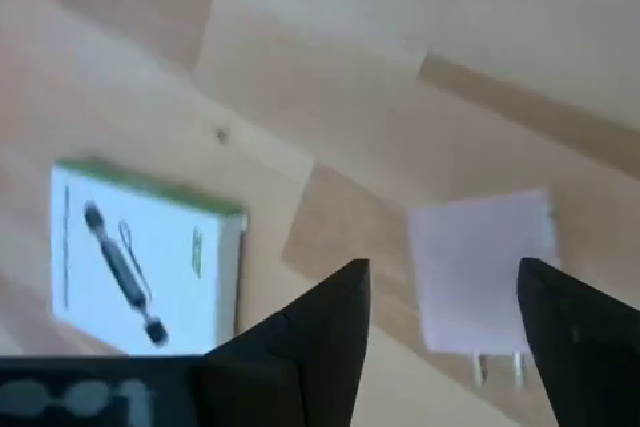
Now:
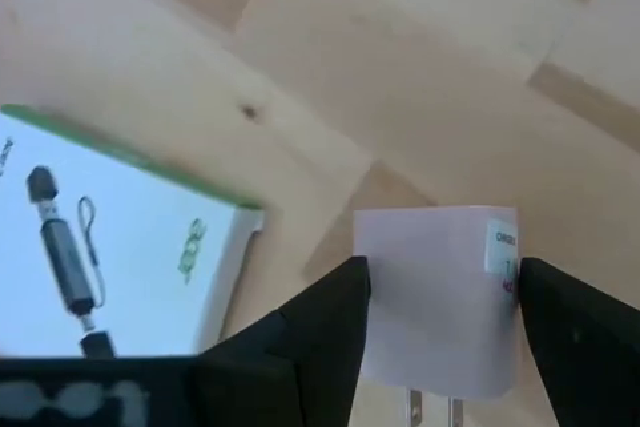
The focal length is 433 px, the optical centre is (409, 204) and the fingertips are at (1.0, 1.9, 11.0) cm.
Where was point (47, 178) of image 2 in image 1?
[95, 210]
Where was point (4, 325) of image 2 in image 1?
[93, 319]
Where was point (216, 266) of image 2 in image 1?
[215, 264]
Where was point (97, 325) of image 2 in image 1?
[151, 314]
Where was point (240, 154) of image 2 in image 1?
[220, 170]
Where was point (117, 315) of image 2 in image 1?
[162, 307]
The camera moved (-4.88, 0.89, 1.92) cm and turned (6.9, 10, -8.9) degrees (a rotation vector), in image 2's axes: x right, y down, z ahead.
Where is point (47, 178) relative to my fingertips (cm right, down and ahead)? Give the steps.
Same point in image 1: (95, 210)
Lens distortion: small
Corrected for the turn = (95, 210) rotated by (-6.9, -10, 8.9) degrees = (-40, 204)
Shift in x = -40 - 47 = -87 px
Pixels from centre = -40 - 409 = -449 px
Depth = (focal length · move right - pixels from centre · move ahead) / shift = (433 · (-4.88) - (-449) · 1.92) / (-87) = (-2113.04 - (-862.08)) / (-87) = -1250.96 / (-87) = 14.4 cm
Right of the camera ≈ -12.2 cm
Down from the camera ≈ -0.9 cm
Offset = (right, down, depth) - fingertips = (-12.2, -0.9, 14.4) - (1.0, 1.9, 11.0) = (-13.2, -2.8, 3.4) cm
Would the fingertips close on that exact spot? no
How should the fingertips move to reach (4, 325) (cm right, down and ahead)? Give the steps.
Same point in image 1: (93, 319)
Lens distortion: small
Corrected for the turn = (93, 319) rotated by (-6.9, -10, 8.9) degrees = (-80, 334)
Shift in x = -80 - 4 = -84 px
Pixels from centre = -80 - 409 = -489 px
Depth = (focal length · move right - pixels from centre · move ahead) / shift = (433 · (-4.88) - (-489) · 1.92) / (-84) = (-2113.04 - (-938.88)) / (-84) = -1174.16 / (-84) = 14.0 cm
Right of the camera ≈ -13.3 cm
Down from the camera ≈ 3.9 cm
Offset = (right, down, depth) - fingertips = (-13.3, 3.9, 14.0) - (1.0, 1.9, 11.0) = (-14.3, 2.0, 3.0) cm
Would the fingertips close on that exact spot? no
